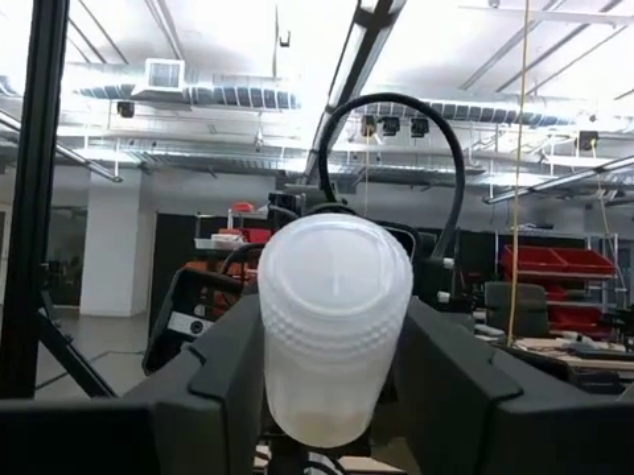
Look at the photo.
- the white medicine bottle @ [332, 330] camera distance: 0.09 metres
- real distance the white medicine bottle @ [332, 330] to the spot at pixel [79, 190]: 5.51 metres
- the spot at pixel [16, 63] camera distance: 3.13 metres
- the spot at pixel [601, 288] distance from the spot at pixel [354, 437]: 4.59 metres
